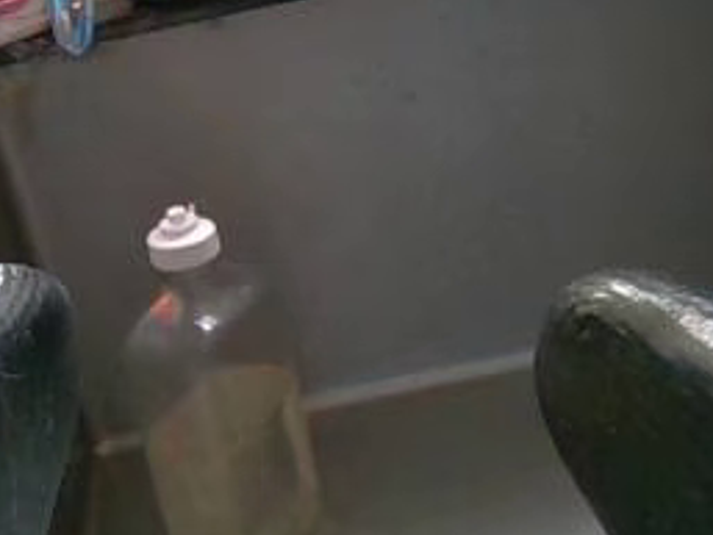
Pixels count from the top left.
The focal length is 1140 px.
[request] am i right that point (156, 439) is further from camera than point (267, 270)
Return a boolean.
[reply] False
[request] am i right that point (256, 128) is further from camera than point (165, 264)
Return a boolean.
[reply] True
[request] Is point (176, 425) less than 22 centimeters from the camera? Return a boolean.
[reply] False
[request] Using depth, how far is point (256, 128) from point (176, 425)?
[reply] 15.0 centimeters
[request] From the camera, how far is point (239, 530)?
[reply] About 49.1 centimeters from the camera.
